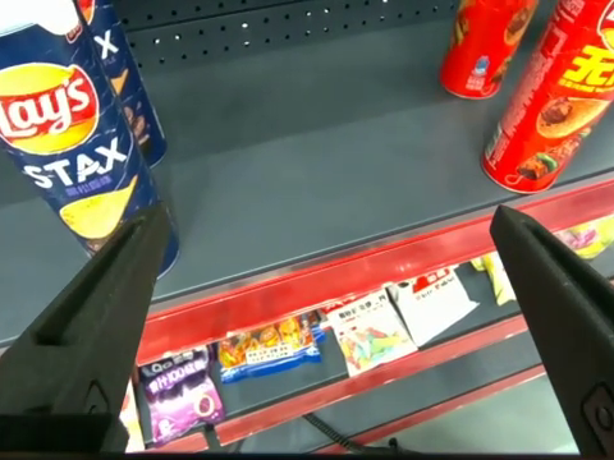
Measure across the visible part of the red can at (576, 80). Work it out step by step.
True size: about 6.5 cm
Opposite edges: (535, 50), (608, 104)
Size in pixels = sqrt((608 - 535)^2 + (104 - 50)^2) = 91 px
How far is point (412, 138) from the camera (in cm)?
41.6
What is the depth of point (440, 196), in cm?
37.3
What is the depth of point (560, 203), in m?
0.380
